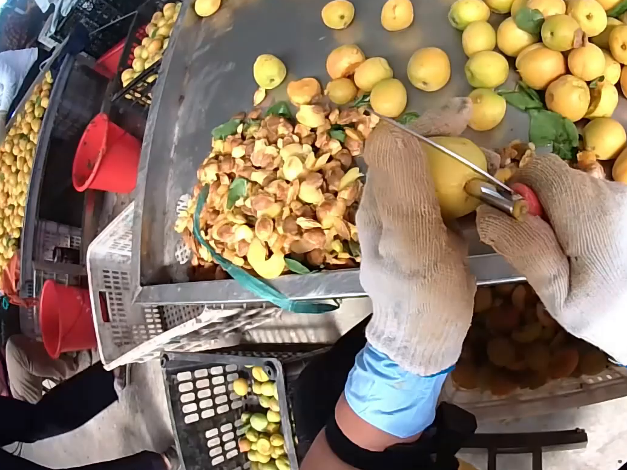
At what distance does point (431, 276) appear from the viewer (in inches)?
6.75

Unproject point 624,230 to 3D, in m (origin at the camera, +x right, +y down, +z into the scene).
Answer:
(0.143, -0.003, 0.129)

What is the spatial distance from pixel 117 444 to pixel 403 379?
1.86 m

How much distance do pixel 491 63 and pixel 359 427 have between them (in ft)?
1.23

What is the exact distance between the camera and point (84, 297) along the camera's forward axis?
4.275ft

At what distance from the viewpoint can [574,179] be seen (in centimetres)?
14.2

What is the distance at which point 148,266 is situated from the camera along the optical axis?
0.57 m

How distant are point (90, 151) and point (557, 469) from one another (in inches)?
72.56

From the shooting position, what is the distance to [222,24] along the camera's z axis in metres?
0.66

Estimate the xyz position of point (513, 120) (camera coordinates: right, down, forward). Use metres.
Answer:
(0.211, -0.128, 0.349)

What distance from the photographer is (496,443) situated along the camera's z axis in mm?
623

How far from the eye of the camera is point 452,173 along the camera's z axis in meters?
0.17

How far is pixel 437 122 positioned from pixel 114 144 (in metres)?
1.52

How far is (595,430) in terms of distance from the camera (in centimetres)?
54.0

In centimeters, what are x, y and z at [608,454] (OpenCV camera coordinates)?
(58.9, 49.3, 50.8)

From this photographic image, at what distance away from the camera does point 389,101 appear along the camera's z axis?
1.323 ft
